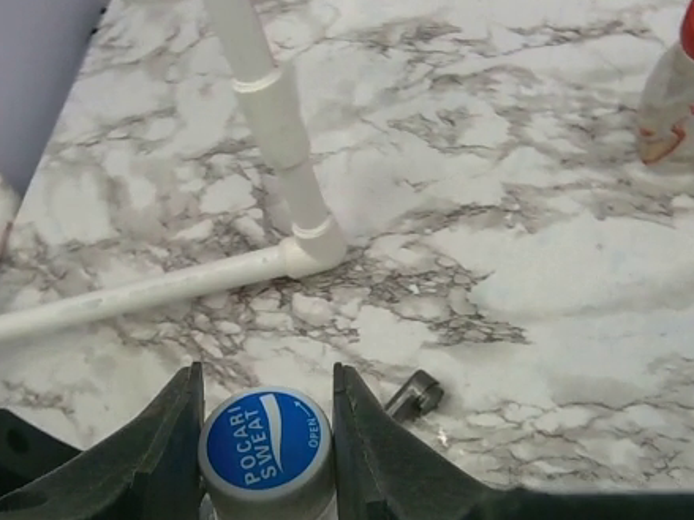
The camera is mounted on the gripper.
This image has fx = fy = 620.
1. Tell me if the surface at (155, 101) is beyond 40 inches from the camera. Answer yes or no.
no
2. How much greater is the camera distance to the surface at (381, 316) than to the surface at (261, 40) in inches?
4.5
3. Would you say the surface at (71, 467) is behind the surface at (414, 120), depth-wise, from the camera's view? Answer yes or no.
no
4. Compute the norm of the vector from the surface at (414, 120) to the surface at (531, 171). Report lengths in inches.
4.3
5. At what distance from the camera does the surface at (531, 171) appear in inches?
18.8
6. how far apart the surface at (381, 316) and the surface at (71, 467)
Report lengths in inches.
15.5
